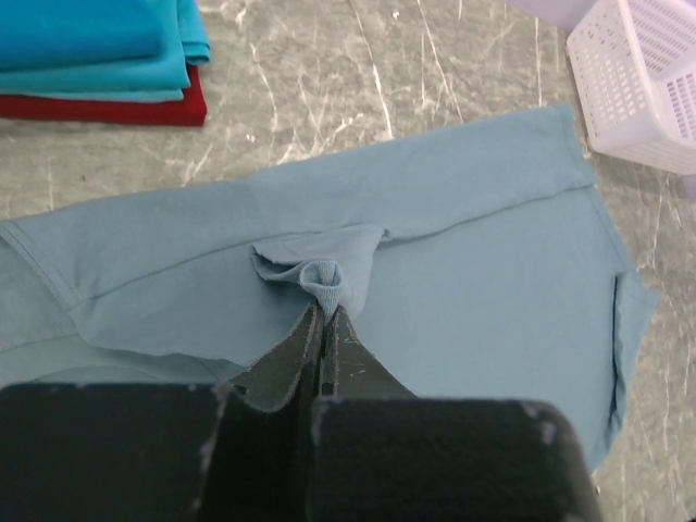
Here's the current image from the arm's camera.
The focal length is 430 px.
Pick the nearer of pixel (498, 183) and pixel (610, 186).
Going with pixel (498, 183).
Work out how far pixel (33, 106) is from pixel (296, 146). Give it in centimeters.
About 18.7cm.
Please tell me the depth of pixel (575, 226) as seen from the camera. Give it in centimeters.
Depth: 54.5cm.
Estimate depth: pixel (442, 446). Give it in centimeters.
Around 3.1cm.
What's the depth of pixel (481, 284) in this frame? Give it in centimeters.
I'd estimate 43.8cm.
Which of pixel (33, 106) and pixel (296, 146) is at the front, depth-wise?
Pixel (33, 106), it seems.
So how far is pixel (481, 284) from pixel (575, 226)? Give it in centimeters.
Around 20.2cm.
